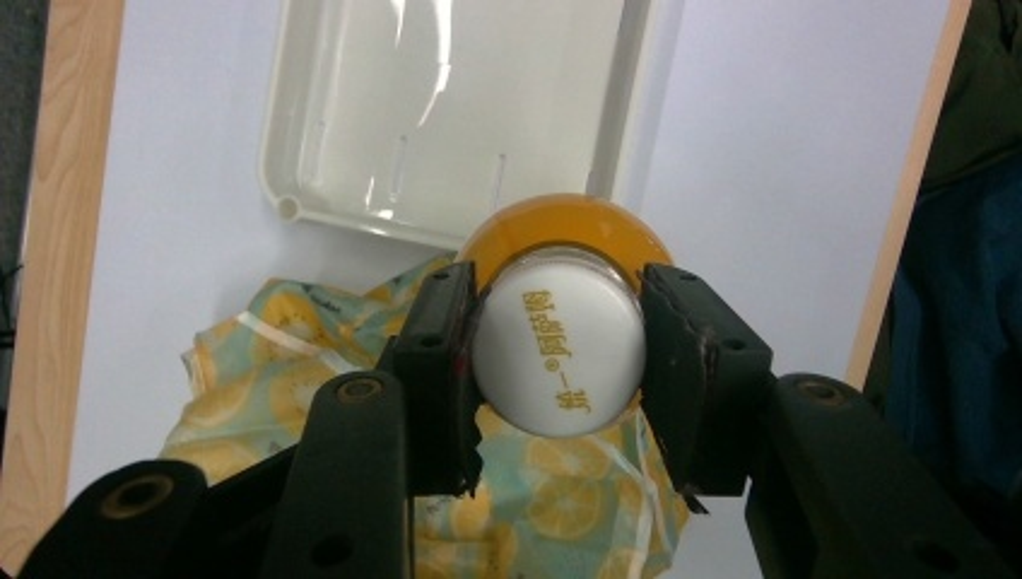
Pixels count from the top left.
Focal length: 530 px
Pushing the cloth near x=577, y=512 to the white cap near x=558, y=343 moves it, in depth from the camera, closer
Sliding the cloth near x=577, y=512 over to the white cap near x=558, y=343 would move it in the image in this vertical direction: up.
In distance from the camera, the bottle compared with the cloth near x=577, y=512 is closer.
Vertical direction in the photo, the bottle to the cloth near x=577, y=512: down.
